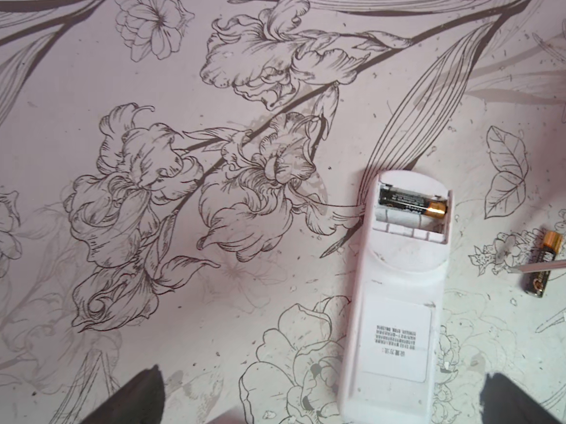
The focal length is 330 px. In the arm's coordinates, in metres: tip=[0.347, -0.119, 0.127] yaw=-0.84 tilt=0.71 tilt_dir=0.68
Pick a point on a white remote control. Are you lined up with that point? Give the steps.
White remote control: at (397, 298)
Where the gripper would land if lowered straight down: (309, 338)
Error right in the picture ≈ 0.055 m
Error up in the picture ≈ 0.024 m
Picture right, in the arm's axes = (cos(yaw), sin(yaw)) = (cos(-0.84), sin(-0.84)) = (0.667, -0.745)
Picture up, in the arm's axes = (-sin(yaw), cos(yaw)) = (0.745, 0.667)
Move = error right × picture right + error up × picture up = 0.055 × (0.667, -0.745) + 0.024 × (0.745, 0.667) = (0.055, -0.025) m
Target = tip + move = (0.347, -0.119) + (0.055, -0.025) = (0.402, -0.144) m
Distance to move = √(0.055² + (-0.025)²) = 0.060 m
Lined up (within 0.02 m)? 0.060 ≥ 0.02, so no
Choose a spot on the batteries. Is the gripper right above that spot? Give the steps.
Batteries: at (412, 203)
Where the gripper would land if lowered straight down: (309, 338)
Error right in the picture ≈ 0.069 m
Error up in the picture ≈ 0.081 m
Picture right, in the arm's axes = (cos(yaw), sin(yaw)) = (cos(-0.84), sin(-0.84)) = (0.667, -0.745)
Picture up, in the arm's axes = (-sin(yaw), cos(yaw)) = (0.745, 0.667)
Move = error right × picture right + error up × picture up = 0.069 × (0.667, -0.745) + 0.081 × (0.745, 0.667) = (0.106, 0.003) m
Target = tip + move = (0.347, -0.119) + (0.106, 0.003) = (0.453, -0.116) m
Distance to move = √(0.106² + 0.003²) = 0.106 m
Lined up (within 0.02 m)? 0.106 ≥ 0.02, so no
